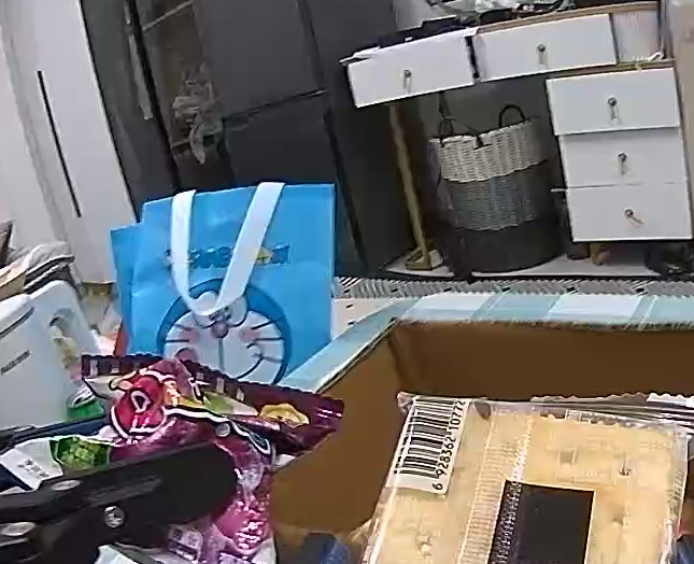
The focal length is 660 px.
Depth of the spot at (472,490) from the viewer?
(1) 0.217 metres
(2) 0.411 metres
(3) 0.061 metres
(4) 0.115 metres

4

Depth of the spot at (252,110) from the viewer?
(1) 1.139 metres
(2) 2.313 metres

2

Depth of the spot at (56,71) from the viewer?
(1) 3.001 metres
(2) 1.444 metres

1

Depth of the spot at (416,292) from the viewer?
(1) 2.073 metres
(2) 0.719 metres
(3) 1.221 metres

1

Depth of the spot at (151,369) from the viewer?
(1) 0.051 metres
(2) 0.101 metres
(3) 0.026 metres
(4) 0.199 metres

4

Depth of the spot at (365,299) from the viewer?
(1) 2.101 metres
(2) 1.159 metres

1

